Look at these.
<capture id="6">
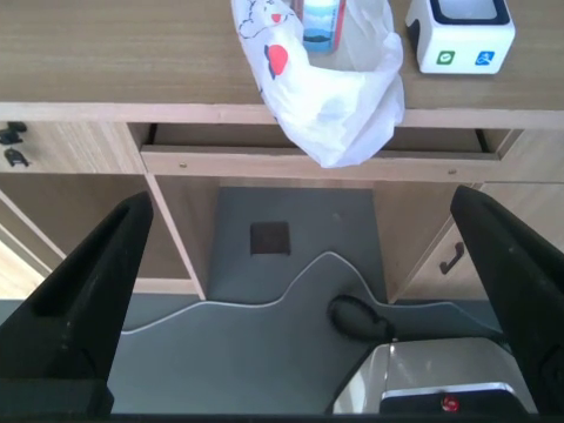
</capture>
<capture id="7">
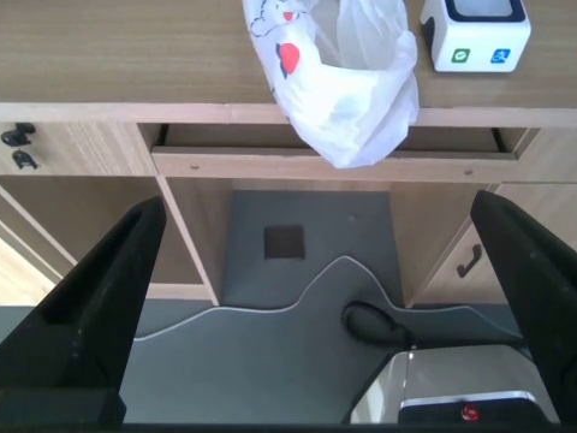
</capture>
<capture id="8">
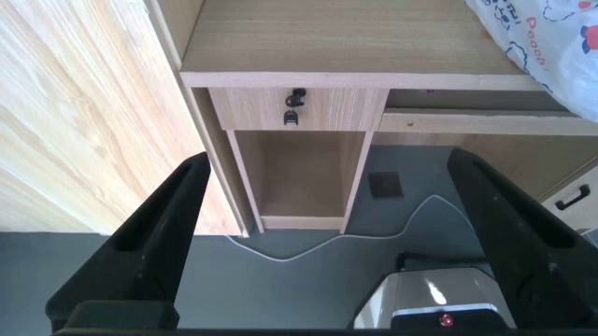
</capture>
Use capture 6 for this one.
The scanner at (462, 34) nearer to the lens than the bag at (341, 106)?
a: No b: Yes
a
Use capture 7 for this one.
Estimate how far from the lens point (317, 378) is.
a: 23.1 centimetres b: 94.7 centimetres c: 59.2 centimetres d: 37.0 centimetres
b
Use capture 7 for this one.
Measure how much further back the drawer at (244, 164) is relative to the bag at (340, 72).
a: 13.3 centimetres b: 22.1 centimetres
b
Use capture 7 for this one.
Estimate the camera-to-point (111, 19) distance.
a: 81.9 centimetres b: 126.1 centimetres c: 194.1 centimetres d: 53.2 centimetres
d
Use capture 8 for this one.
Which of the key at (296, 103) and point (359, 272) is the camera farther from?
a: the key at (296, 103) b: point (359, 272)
b
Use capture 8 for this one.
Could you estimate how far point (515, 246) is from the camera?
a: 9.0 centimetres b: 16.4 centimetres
a
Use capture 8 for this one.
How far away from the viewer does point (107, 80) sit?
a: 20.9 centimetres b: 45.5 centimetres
b
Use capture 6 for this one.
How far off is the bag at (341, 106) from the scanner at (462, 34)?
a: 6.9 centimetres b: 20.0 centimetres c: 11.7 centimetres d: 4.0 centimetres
b
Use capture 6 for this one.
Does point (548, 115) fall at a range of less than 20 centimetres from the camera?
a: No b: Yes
a
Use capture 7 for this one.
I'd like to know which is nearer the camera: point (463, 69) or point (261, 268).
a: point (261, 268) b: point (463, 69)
b
